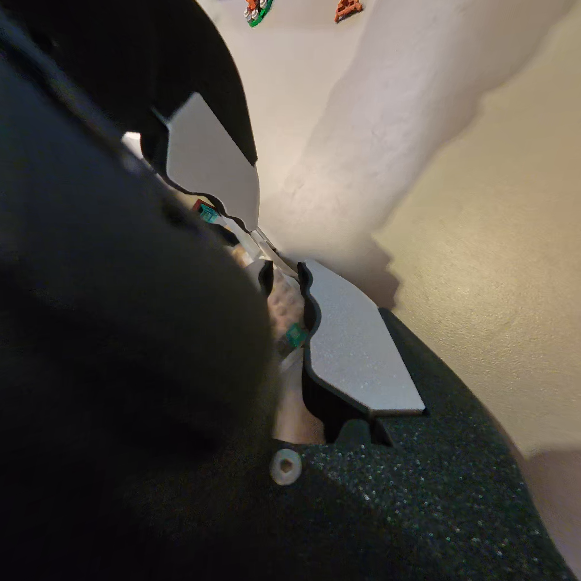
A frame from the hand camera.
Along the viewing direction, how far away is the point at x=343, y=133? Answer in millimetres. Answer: 166 mm
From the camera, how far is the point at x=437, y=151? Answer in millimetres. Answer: 129 mm
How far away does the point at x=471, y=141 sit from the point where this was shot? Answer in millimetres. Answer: 121 mm
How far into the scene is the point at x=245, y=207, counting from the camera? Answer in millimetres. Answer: 132 mm
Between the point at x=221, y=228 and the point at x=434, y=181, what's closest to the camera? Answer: the point at x=434, y=181
